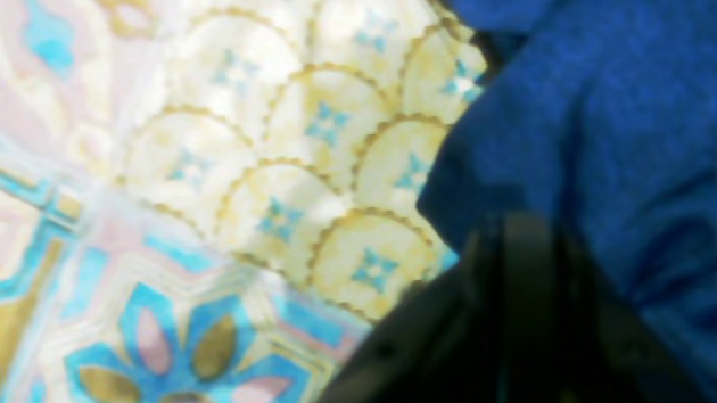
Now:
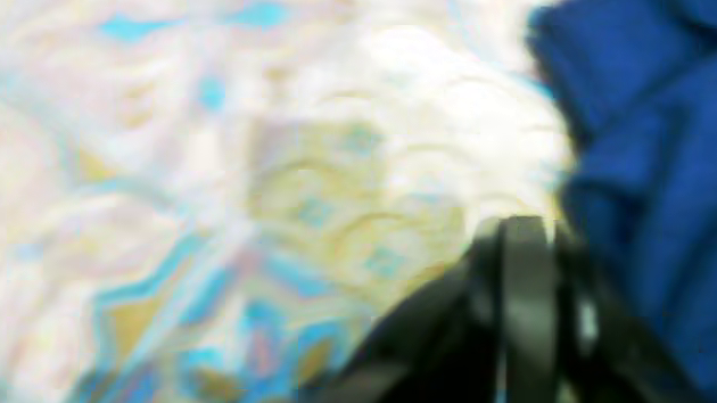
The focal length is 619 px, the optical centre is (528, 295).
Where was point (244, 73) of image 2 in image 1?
[81, 7]
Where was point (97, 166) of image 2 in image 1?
out of view
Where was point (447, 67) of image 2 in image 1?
out of view
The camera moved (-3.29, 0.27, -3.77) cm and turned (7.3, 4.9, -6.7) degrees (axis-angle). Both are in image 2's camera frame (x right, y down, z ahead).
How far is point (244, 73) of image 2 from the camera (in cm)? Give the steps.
Same point in image 1: (81, 7)
Lens distortion: small
Without the rotation = (81, 7) rotated by (-7.3, -4.9, 6.7) degrees = (57, 30)
Shift in x = 57 - 244 = -187 px
Pixels from centre = 57 - 528 = -471 px
Depth = (focal length × move right - pixels from centre × move ahead) / shift = (619 × (-3.29) - (-471) × (-3.77)) / (-187) = (-2036.51 - 1775.67) / (-187) = -3812.18 / (-187) = 20.4 cm
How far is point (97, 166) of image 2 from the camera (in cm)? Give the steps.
Same point in image 1: out of view, so can't triangulate
Depth ≈ 18.9 cm
